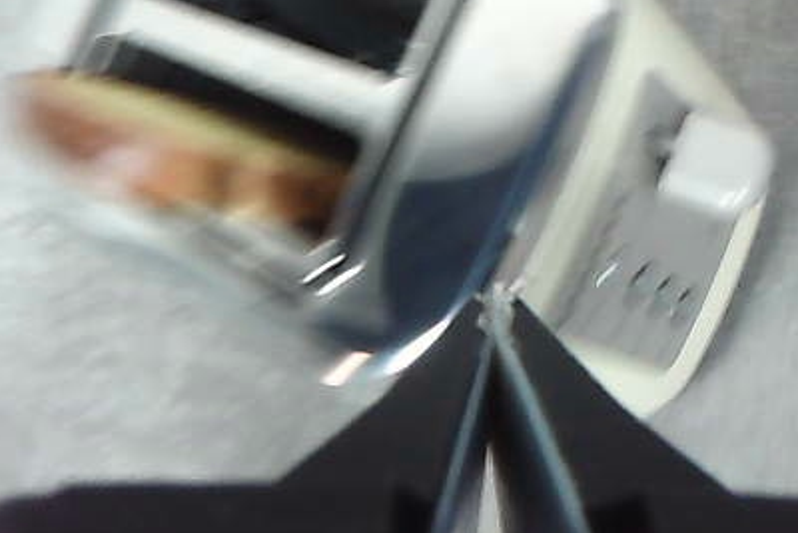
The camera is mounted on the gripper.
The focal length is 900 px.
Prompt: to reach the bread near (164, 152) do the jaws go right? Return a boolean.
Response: false

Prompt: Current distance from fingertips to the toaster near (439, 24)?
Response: 14.0 cm

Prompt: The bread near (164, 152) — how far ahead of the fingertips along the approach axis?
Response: 10.6 cm

